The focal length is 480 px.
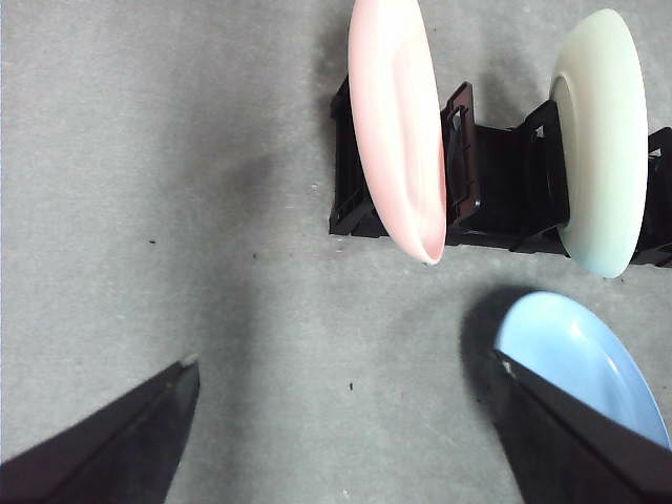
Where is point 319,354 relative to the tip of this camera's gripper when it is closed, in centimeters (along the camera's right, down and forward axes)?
(-1.9, 4.8, 23.8)

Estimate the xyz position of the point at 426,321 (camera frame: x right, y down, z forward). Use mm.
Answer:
(69, 57, 395)

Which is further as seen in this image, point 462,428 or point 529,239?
point 529,239

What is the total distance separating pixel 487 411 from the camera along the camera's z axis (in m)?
0.392

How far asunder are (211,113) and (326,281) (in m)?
0.163

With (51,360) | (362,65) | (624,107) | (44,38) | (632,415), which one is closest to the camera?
(362,65)

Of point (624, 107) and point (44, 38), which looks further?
point (44, 38)

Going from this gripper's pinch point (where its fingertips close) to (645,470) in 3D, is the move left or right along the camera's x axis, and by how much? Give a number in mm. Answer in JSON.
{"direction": "right", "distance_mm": 44}

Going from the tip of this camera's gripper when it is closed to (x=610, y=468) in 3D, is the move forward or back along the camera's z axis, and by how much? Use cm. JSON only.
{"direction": "back", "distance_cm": 5.0}

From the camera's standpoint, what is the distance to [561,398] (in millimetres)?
95

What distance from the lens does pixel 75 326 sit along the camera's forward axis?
1.036 ft

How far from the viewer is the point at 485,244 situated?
42.6cm

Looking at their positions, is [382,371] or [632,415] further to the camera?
[632,415]

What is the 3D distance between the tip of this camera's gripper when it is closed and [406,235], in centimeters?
16.8

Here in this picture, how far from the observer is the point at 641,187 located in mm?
286

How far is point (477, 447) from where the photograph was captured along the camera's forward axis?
0.381 meters

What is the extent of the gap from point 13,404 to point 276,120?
27.4cm

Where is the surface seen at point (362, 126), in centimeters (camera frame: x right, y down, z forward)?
(1.0, -6.8, 25.8)

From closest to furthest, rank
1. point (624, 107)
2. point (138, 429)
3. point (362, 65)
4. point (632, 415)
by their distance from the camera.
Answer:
point (138, 429)
point (362, 65)
point (624, 107)
point (632, 415)

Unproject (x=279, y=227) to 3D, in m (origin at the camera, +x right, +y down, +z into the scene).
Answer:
(-0.051, -0.020, 0.376)

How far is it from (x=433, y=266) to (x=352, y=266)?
2.92 inches

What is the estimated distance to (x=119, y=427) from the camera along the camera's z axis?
87 millimetres

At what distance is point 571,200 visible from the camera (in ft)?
1.154

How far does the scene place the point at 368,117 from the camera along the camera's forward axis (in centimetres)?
25.6

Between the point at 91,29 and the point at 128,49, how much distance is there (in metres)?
0.030

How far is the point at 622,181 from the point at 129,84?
1.157 feet

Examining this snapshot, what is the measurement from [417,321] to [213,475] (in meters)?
0.188
